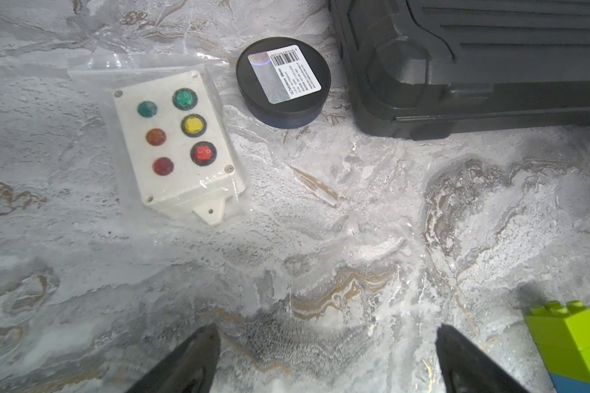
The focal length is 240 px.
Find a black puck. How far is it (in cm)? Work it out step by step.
Pixel: (283, 71)
Endpoints: (237, 83), (330, 83)
Size in pixels = 330 - 237 = 93 px
Physical size ≈ 7.9 cm
Depth = focal length × physical size / size in pixels = 240 × 7.9 / 93 = 20.4 cm
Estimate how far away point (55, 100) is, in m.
0.198
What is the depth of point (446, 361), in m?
0.093
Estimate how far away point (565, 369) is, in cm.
17.1
